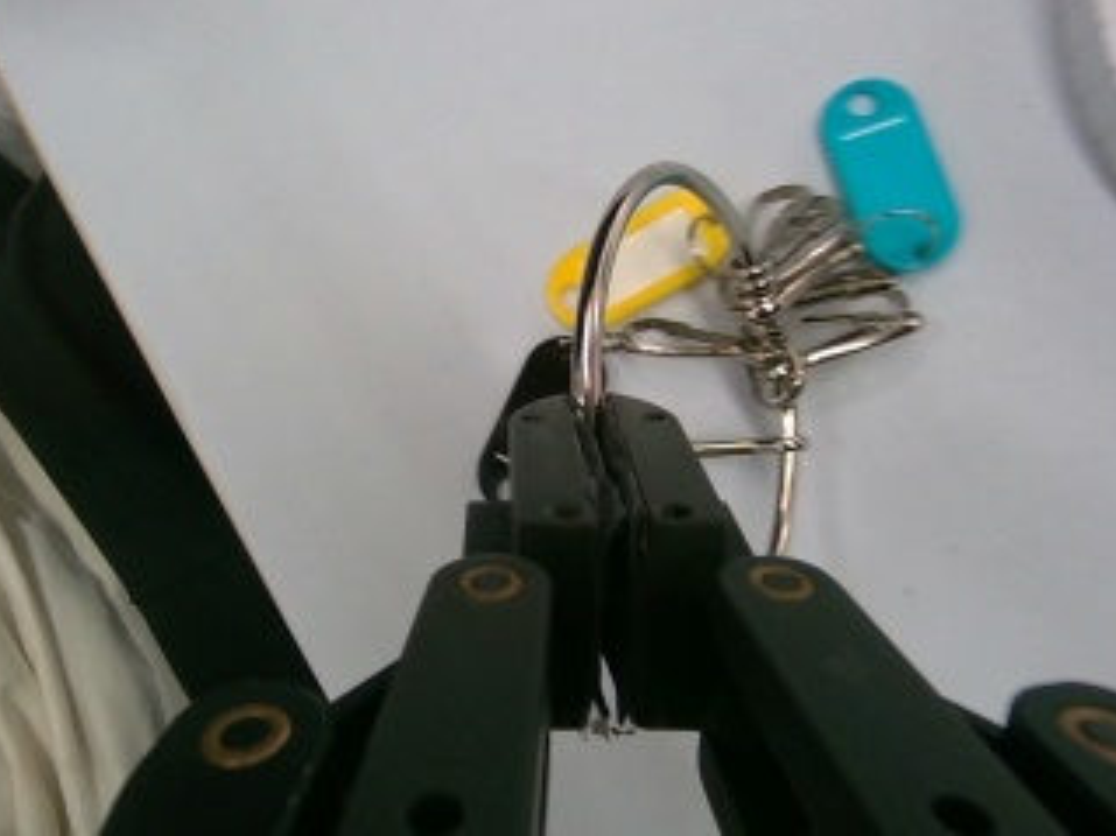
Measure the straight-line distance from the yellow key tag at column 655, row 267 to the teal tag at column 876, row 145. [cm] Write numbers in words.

six centimetres

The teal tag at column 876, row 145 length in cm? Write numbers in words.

five centimetres

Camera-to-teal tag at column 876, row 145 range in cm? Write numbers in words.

eighteen centimetres

